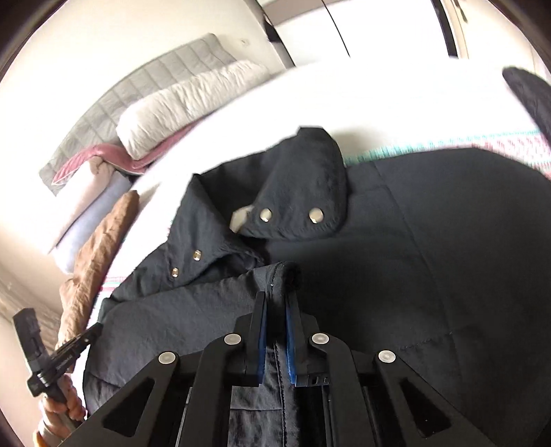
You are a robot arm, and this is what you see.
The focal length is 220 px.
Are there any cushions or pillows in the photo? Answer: Yes, several cushions are lined up at the left side of the bed.
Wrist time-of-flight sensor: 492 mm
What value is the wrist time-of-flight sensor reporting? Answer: The wrist time-of-flight sensor reports 492 mm.
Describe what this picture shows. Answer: A dark garment with round metal buttons is spread out on a bed with a pale cover, with a row of cushions at the left and part of a black gripper at the lower left.
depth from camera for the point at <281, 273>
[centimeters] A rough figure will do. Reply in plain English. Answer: 11 cm, roughly.
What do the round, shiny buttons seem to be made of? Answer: Silvery metal
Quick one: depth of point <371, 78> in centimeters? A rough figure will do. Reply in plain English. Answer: I'd say 43 cm.
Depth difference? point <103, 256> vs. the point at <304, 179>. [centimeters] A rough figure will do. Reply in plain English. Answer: Around 21 cm, I think.
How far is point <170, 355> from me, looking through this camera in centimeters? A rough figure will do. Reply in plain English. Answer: The camera is 6 cm from point <170, 355>.
